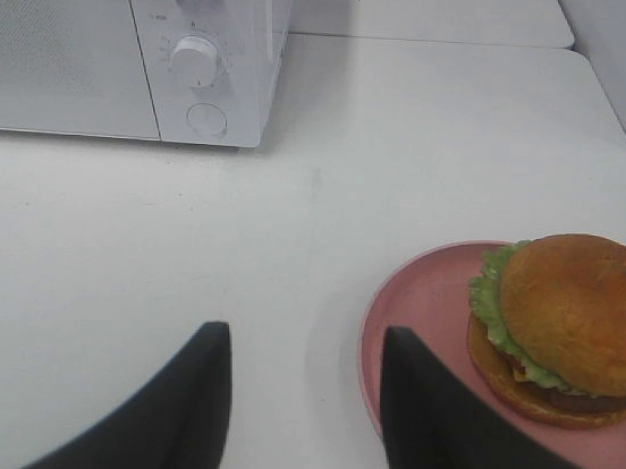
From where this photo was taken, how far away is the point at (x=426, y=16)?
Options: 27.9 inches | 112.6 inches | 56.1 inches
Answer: 27.9 inches
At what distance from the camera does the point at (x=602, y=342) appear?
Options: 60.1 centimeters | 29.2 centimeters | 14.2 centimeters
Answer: 29.2 centimeters
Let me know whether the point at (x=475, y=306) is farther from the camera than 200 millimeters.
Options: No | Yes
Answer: Yes
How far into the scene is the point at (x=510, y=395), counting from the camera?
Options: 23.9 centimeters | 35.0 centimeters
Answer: 35.0 centimeters
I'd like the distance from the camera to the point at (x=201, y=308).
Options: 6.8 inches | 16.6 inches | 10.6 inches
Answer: 16.6 inches
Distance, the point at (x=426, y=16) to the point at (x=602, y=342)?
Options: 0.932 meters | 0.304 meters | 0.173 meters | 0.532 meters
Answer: 0.532 meters
